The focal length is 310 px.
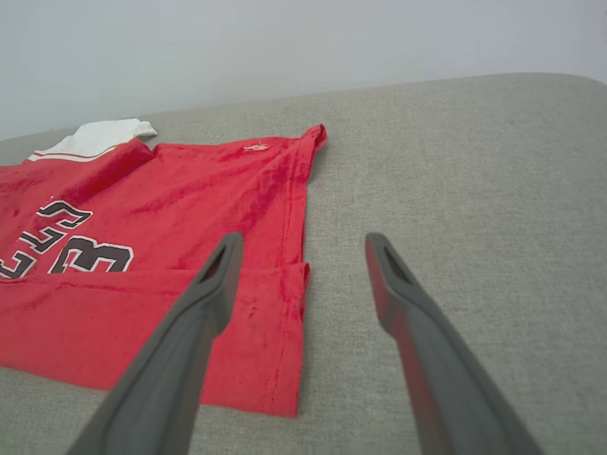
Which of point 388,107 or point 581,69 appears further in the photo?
point 581,69

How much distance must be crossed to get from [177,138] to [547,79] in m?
0.455

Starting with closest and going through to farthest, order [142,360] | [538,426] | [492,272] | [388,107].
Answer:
[142,360] < [538,426] < [492,272] < [388,107]

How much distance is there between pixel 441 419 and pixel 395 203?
20.2 cm

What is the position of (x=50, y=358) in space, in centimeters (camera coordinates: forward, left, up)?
(20.4, 17.4, -9.0)

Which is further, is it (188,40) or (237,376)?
(188,40)

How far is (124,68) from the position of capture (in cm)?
57.9

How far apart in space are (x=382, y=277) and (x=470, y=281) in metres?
0.139

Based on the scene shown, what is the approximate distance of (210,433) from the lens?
0.169m

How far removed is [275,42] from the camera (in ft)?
1.727

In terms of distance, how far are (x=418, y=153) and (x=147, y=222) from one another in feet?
0.833

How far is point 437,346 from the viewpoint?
0.069 meters

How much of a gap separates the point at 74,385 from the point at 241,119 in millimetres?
323

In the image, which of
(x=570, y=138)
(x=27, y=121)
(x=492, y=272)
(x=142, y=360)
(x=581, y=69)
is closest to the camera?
(x=142, y=360)

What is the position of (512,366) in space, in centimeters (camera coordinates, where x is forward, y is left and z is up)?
(16.5, -11.3, -7.5)

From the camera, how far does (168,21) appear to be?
51.4 centimetres

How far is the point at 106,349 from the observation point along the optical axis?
0.660 feet

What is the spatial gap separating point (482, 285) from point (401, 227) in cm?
6.5

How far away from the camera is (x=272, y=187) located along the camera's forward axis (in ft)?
0.865

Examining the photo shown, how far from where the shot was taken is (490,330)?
178 mm

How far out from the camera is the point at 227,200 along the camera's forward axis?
27.2 cm

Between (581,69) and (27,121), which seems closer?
(581,69)

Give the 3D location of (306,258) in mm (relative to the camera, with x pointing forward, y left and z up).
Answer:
(224, -3, -22)
